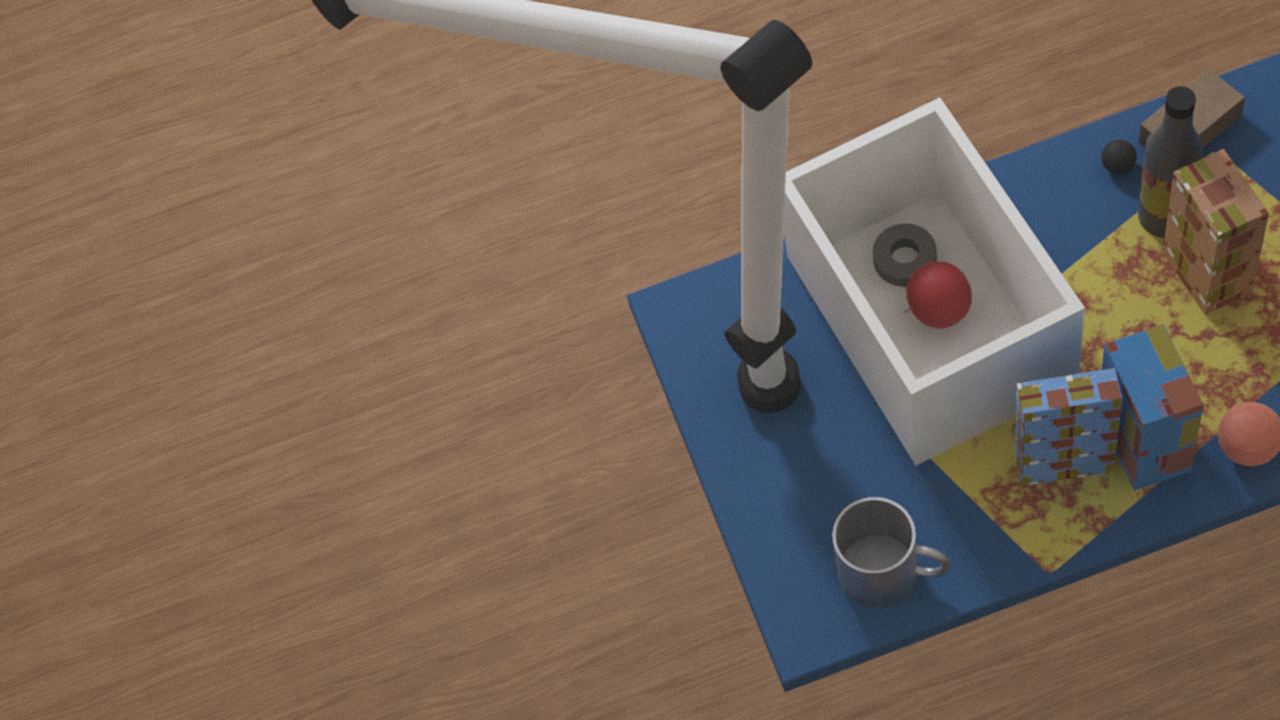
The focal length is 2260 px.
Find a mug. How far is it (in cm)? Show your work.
Pixel: (880, 553)
Edges: (854, 503), (907, 593)
Span in pixels = √((907 - 854)² + (593 - 503)²) = 104 px
Real span ≈ 10.9 cm
Depth = focal length · real span / span in pixels = 2260 · 10.9 / 104 = 236.9 cm
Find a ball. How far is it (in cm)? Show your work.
Pixel: (1250, 434)
Edges: (1249, 402), (1249, 465)
Span in pixels = 465 - 402 = 63 px
Real span ≈ 6.5 cm
Depth = focal length · real span / span in pixels = 2260 · 6.5 / 63 = 233.2 cm
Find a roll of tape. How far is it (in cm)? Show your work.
Pixel: (897, 241)
Edges: (878, 272), (926, 231)
Span in pixels = √((926 - 878)² + (272 - 231)²) = 63 px
Real span ≈ 7.4 cm
Depth = focal length · real span / span in pixels = 2260 · 7.4 / 63 = 265.5 cm
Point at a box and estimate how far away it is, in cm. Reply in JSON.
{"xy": [1214, 231], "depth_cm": 232.2}
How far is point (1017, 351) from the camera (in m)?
2.309
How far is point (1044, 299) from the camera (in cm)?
237.3
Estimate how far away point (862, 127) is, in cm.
364.0
